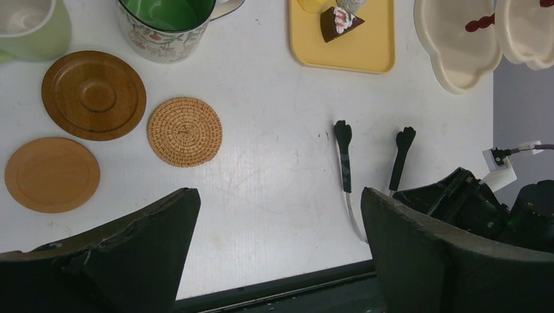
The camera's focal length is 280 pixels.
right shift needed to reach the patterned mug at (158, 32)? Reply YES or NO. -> NO.
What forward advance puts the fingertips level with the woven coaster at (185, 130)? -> 20 cm along the approach axis.
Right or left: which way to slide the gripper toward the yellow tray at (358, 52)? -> Right, I think.
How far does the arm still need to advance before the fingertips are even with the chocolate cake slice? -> 38 cm more.
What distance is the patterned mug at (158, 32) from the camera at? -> It's 29 cm away.
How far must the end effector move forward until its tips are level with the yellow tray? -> Around 40 cm forward.
